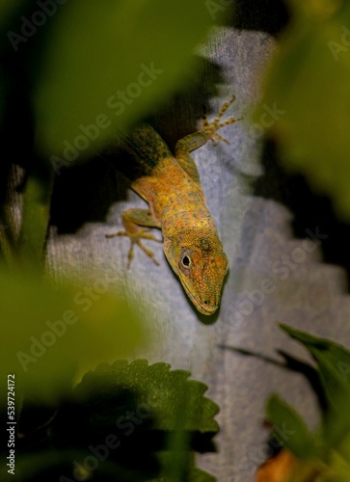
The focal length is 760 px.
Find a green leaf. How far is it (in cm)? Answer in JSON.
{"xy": [152, 393], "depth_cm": 19.7}
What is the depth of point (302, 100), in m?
0.169
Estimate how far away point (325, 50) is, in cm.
16.7
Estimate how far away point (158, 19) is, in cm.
12.4
